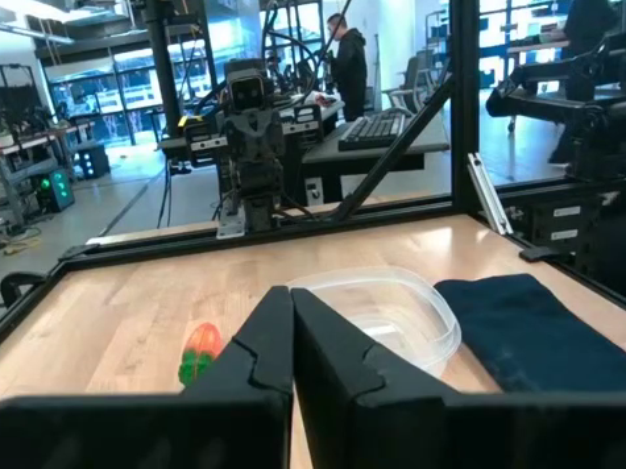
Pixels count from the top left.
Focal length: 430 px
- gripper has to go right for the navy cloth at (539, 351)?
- Yes
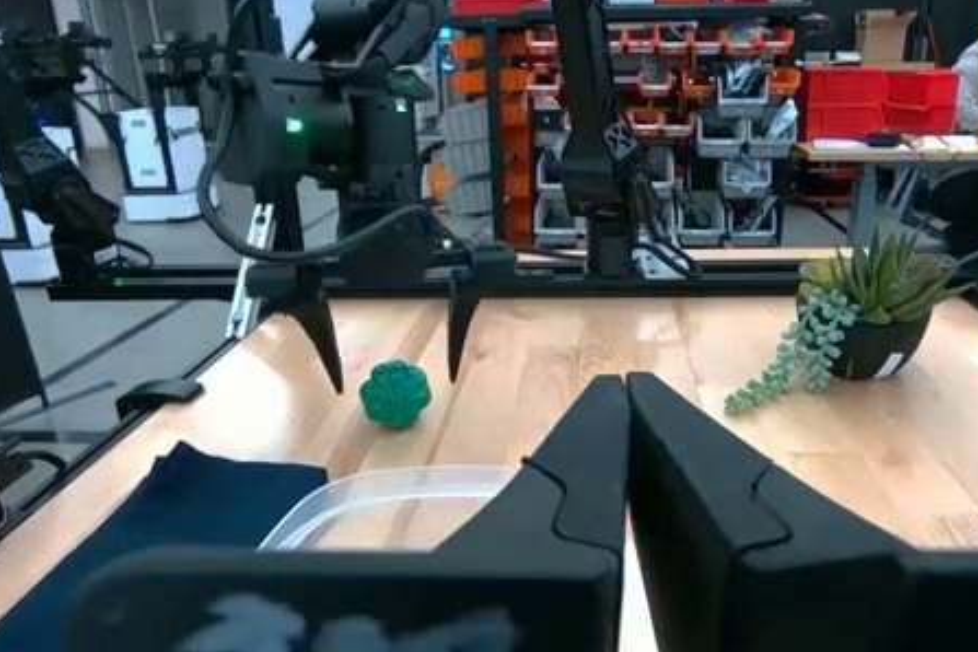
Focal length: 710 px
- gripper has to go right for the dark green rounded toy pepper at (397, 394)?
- No
